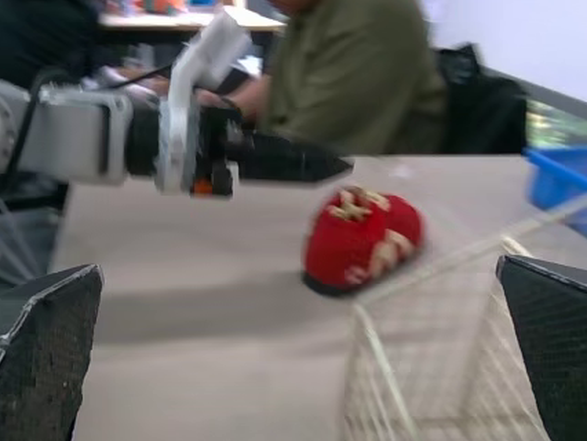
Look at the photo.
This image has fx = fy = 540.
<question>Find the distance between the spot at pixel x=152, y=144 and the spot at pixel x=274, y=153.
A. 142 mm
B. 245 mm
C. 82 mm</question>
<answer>C</answer>
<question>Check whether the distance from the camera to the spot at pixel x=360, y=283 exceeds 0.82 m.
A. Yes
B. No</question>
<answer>B</answer>
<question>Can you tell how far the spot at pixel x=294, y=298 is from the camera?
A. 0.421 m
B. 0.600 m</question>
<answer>A</answer>
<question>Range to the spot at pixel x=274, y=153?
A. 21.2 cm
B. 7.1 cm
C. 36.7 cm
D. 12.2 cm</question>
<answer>C</answer>
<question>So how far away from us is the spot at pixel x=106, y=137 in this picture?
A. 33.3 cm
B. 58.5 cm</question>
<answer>A</answer>
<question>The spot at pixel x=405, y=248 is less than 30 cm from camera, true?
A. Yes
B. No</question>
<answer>B</answer>
